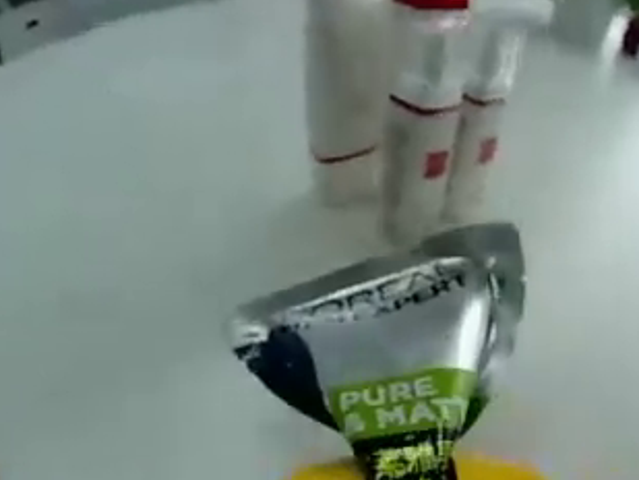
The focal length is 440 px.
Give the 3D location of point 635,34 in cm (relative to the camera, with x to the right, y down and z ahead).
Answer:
(65.8, -47.2, 69.5)

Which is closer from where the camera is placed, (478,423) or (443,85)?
(478,423)

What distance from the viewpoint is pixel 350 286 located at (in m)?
0.14

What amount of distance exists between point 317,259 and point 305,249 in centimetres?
1.1

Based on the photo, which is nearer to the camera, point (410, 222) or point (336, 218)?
point (410, 222)

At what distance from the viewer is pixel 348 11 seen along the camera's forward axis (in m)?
0.20

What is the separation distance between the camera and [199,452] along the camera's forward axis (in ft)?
0.51

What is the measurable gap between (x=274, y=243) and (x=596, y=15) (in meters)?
0.83

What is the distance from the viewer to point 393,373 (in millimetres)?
109

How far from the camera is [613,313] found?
197 millimetres

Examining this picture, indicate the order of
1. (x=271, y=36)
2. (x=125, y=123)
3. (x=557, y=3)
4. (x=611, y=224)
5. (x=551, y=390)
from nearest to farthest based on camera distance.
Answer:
(x=551, y=390)
(x=611, y=224)
(x=125, y=123)
(x=271, y=36)
(x=557, y=3)

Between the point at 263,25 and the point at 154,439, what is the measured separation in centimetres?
65.0

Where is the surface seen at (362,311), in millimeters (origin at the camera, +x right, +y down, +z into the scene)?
(13, 21, 130)

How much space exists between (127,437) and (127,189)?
0.19m

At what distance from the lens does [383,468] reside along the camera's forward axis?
0.09m

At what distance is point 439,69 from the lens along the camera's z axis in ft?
0.59

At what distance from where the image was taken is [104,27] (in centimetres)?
80.1

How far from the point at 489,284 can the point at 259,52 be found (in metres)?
0.49

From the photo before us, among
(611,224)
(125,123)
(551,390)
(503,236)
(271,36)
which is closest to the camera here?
(503,236)

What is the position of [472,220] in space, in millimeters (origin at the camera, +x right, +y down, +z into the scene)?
(92, -13, 255)

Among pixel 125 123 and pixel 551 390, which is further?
pixel 125 123

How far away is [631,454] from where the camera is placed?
136mm

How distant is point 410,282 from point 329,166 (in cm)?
13.3
